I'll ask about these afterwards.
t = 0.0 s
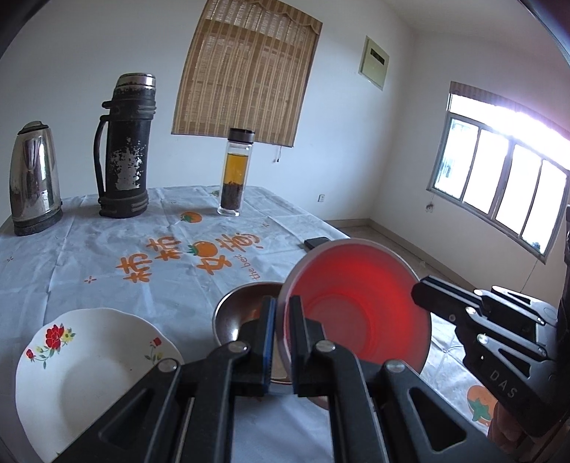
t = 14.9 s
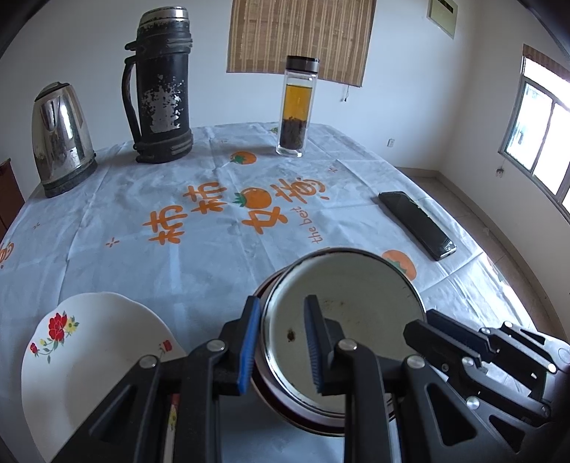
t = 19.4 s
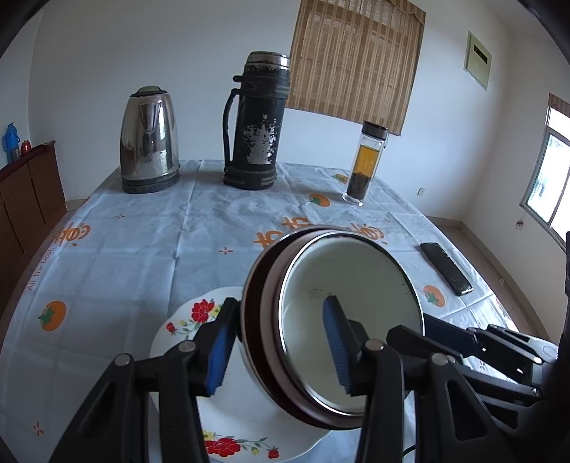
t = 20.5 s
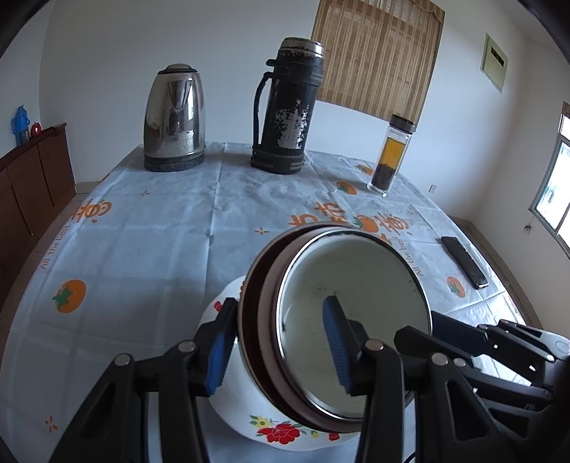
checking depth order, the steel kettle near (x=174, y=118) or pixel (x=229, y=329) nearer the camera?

Looks like pixel (x=229, y=329).

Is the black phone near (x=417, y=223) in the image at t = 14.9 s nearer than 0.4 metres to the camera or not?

Yes

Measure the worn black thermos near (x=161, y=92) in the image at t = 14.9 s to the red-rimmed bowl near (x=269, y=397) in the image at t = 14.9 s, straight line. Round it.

Estimated: 0.5 metres.

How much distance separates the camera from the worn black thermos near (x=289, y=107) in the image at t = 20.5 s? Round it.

Close to 0.4 metres.

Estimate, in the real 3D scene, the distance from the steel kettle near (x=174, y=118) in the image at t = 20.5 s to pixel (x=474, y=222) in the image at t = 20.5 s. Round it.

Around 3.8 metres, point to point.

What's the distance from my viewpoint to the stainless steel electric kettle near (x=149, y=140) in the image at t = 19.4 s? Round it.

Somewhere near 0.4 metres.

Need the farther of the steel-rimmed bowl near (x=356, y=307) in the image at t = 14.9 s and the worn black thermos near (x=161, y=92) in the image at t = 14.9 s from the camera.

Farther: the worn black thermos

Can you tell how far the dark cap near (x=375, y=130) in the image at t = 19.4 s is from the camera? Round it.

About 0.5 metres from the camera.

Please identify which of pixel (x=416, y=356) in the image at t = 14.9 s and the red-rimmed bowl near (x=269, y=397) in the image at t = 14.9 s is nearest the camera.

It looks like pixel (x=416, y=356) in the image at t = 14.9 s is nearer.

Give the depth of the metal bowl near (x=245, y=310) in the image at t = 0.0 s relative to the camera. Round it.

Its depth is about 0.2 metres.

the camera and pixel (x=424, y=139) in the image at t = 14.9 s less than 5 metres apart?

Yes

